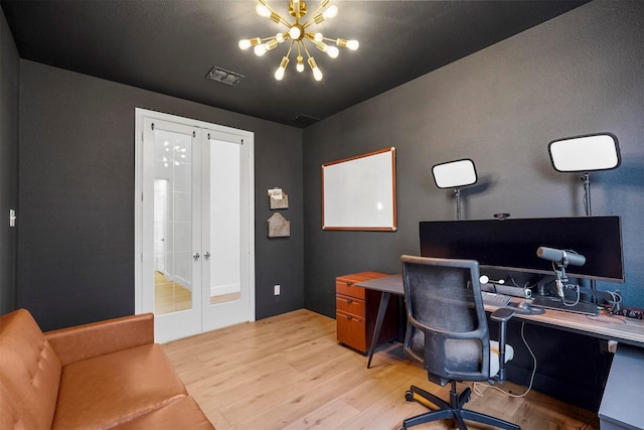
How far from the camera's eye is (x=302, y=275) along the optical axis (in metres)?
4.35

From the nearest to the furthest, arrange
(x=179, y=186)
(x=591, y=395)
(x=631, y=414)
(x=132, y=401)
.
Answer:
(x=631, y=414), (x=132, y=401), (x=591, y=395), (x=179, y=186)

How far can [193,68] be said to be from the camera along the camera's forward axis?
8.89ft

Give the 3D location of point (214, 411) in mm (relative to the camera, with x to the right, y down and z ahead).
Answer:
(-744, 1362, 1998)

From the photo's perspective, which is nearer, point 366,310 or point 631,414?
point 631,414

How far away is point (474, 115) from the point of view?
2.54 meters

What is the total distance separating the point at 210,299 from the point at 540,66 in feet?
12.9

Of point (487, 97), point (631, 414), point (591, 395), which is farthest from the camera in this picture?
point (487, 97)

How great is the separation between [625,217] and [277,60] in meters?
2.82

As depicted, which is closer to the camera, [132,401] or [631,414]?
[631,414]

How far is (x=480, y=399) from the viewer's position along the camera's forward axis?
6.84ft

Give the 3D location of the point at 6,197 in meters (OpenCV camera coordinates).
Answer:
(-2.27, -0.12, 2.07)

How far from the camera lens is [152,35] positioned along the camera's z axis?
2.22 meters

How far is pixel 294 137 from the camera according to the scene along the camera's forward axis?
4363mm

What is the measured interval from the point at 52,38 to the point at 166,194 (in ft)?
5.11

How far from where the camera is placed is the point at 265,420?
1900mm

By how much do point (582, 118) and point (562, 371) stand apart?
1777mm

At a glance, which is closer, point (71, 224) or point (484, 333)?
point (484, 333)

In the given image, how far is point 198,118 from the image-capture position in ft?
11.4

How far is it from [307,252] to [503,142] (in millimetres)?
2839

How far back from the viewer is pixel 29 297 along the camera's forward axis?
251 cm

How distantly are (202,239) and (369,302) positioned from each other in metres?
2.07

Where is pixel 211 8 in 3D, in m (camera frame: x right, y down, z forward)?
(-0.75, -1.40, 1.95)
